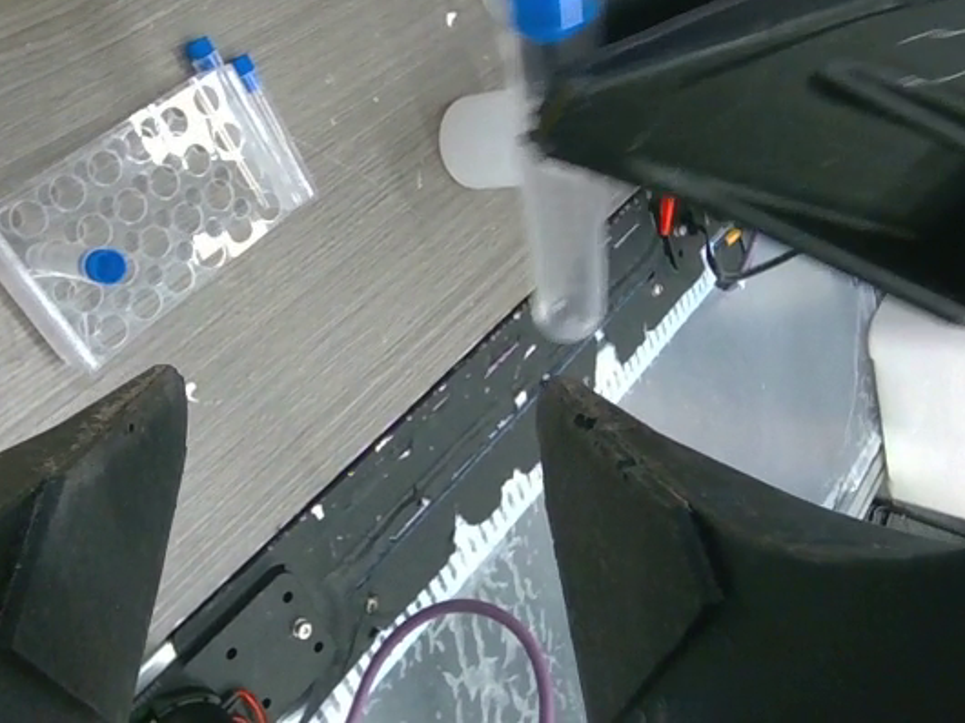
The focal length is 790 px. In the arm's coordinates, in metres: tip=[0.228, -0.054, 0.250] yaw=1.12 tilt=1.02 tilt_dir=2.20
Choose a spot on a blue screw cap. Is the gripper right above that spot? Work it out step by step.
Blue screw cap: at (106, 266)
Spot straight below the gripper: (31, 325)
Gap right in the picture ≈ 0.013 m
Gap up in the picture ≈ 0.024 m
Picture right, in the arm's axes = (cos(yaw), sin(yaw)) = (cos(1.12), sin(1.12)) = (0.436, 0.900)
Picture up, in the arm's axes = (-sin(yaw), cos(yaw)) = (-0.900, 0.436)
Move = gap right * picture right + gap up * picture up = 0.013 * (0.436, 0.900) + 0.024 * (-0.900, 0.436) = (-0.016, 0.022) m
New position = tip + move = (0.228, -0.054) + (-0.016, 0.022) = (0.212, -0.032) m
Distance to move = sqrt((-0.016)^2 + 0.022^2) = 0.027 m
Lined up (within 0.02 m)? 0.027 >= 0.02, so no
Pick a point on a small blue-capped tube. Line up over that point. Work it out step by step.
Small blue-capped tube: at (203, 53)
Spot straight below the gripper: (31, 325)
Gap right in the picture ≈ 0.078 m
Gap up in the picture ≈ 0.126 m
Picture right, in the arm's axes = (cos(yaw), sin(yaw)) = (cos(1.12), sin(1.12)) = (0.436, 0.900)
Picture up, in the arm's axes = (-sin(yaw), cos(yaw)) = (-0.900, 0.436)
Move = gap right * picture right + gap up * picture up = 0.078 * (0.436, 0.900) + 0.126 * (-0.900, 0.436) = (-0.079, 0.125) m
New position = tip + move = (0.228, -0.054) + (-0.079, 0.125) = (0.149, 0.071) m
Distance to move = sqrt((-0.079)^2 + 0.125^2) = 0.148 m
Lined up to begin with (within 0.02 m)? 0.148 >= 0.02, so no
